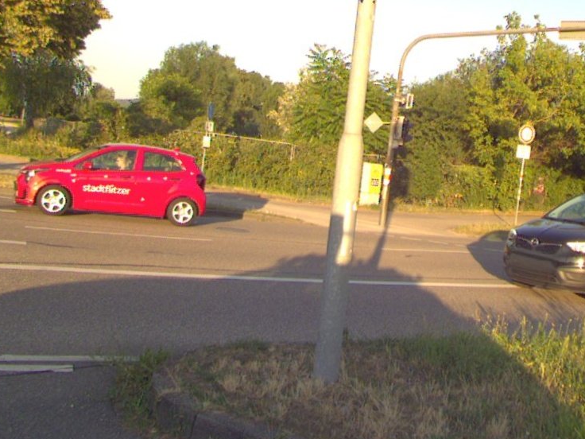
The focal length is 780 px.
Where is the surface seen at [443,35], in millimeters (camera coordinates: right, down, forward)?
(4195, -4882, 21079)

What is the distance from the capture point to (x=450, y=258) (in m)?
15.6

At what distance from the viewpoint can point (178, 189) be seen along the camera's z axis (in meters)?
15.8

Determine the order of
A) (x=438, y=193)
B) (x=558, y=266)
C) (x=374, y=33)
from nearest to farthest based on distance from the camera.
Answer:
(x=374, y=33)
(x=558, y=266)
(x=438, y=193)

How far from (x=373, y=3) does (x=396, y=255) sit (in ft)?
34.4

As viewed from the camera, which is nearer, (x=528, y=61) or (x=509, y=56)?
(x=509, y=56)

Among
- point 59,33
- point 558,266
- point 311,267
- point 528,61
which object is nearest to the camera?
point 558,266

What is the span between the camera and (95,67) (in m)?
52.7

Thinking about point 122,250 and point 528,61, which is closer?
point 122,250

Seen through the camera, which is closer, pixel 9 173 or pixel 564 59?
pixel 9 173

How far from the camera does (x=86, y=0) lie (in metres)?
22.6

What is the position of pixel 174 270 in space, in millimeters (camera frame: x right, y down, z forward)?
(-1447, 604, 10073)

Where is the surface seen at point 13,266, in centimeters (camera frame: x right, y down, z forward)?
(-307, 48, 916)

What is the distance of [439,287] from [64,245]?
5304mm

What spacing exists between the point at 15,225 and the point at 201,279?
16.1ft

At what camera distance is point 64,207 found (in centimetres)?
1512

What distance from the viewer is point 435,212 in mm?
29738

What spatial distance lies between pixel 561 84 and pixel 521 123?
2.33 metres

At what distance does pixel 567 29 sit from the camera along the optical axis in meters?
18.9

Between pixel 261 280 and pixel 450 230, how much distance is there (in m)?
14.8

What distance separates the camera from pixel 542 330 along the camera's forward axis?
839cm

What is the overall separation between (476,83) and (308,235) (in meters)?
17.5

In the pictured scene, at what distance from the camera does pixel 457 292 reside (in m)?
10.8
